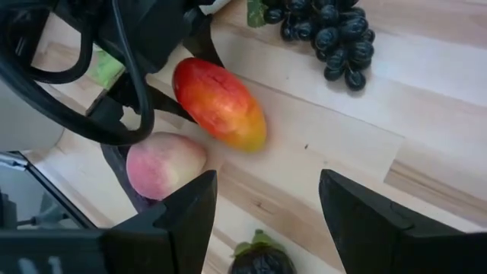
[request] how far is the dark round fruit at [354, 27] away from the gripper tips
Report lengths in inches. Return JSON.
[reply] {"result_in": 6.4}
